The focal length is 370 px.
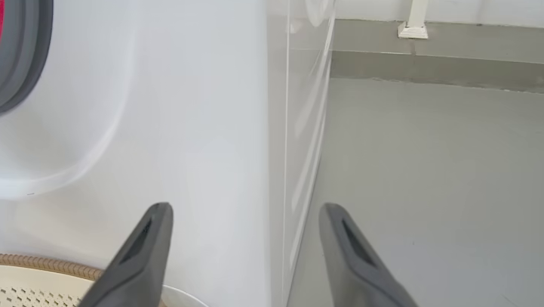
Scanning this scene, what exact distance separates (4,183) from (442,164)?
640mm

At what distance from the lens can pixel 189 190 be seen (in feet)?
0.81

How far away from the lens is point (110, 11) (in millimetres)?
196

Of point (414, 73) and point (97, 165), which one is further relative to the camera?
point (414, 73)

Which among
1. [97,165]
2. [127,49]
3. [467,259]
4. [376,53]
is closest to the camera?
[127,49]

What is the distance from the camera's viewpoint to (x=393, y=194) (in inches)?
24.03

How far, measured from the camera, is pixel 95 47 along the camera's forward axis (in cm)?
21.3

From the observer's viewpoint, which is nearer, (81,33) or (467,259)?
(81,33)

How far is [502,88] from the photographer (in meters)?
0.84

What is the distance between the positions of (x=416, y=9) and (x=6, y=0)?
85.7 centimetres

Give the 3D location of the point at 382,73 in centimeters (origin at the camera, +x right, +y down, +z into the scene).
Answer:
(25.1, -18.3, 87.5)

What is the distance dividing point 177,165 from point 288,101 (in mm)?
82

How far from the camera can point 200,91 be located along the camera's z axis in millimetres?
196

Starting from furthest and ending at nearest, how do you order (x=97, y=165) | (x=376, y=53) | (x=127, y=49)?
(x=376, y=53)
(x=97, y=165)
(x=127, y=49)

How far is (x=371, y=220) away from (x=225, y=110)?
16.64 inches

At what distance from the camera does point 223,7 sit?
16.6 cm

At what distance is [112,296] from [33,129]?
26.7 centimetres

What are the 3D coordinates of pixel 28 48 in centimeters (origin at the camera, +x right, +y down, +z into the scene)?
(-15.8, -6.8, 22.3)

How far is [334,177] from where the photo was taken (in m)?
0.64

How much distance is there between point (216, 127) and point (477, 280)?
0.44m

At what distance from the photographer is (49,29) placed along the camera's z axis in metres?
0.22

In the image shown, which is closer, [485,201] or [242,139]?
[242,139]

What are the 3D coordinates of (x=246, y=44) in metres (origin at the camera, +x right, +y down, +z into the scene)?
(-0.012, -0.051, 0.175)
